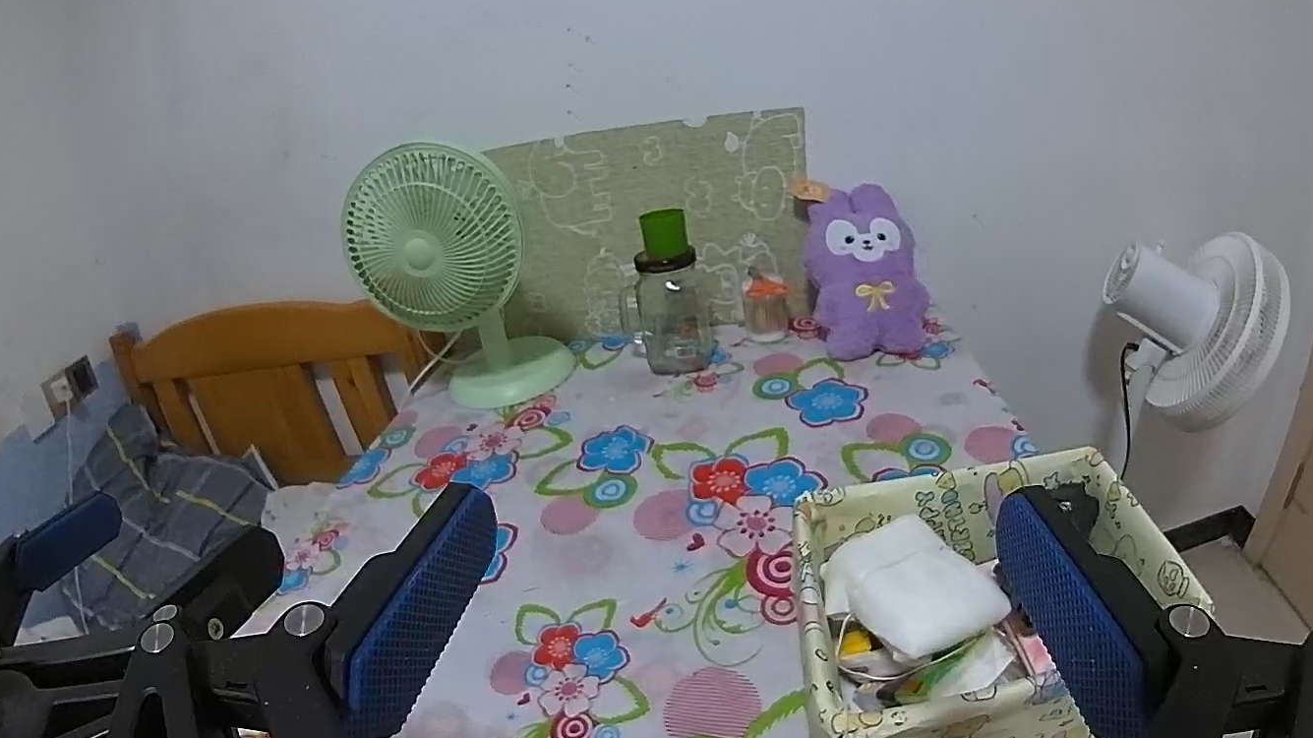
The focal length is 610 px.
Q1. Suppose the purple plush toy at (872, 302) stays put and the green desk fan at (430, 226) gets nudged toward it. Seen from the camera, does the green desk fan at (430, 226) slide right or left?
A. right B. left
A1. A. right

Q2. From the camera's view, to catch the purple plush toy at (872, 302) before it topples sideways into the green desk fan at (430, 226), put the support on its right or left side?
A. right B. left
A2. B. left

